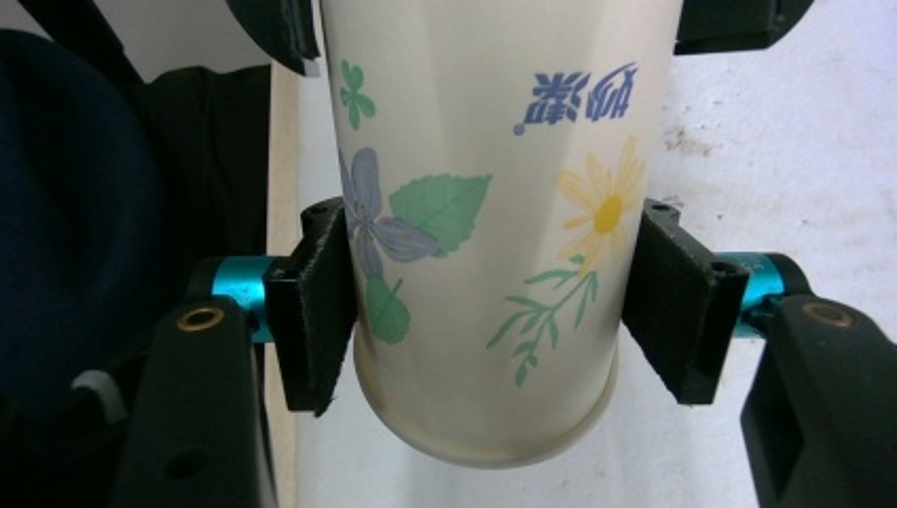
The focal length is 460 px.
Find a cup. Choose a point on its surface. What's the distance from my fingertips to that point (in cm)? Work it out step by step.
Where the fingertips would meet: pixel (484, 280), depth ≈ 11.2 cm
Cup: pixel (491, 231), depth ≈ 7.2 cm
Forward = object depth − fingertip depth = 7.2 − 11.2 = -4.0 cm
Right of the fingertips ≈ -0.2 cm
Down from the fingertips ≈ -1.0 cm
Distance = √(forward² + right² + down²) = √((-4.0)² + (-0.2)² + (-1.0)²) = 4.1 cm
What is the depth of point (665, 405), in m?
0.176
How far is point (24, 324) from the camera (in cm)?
18.6
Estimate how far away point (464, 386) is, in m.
0.086
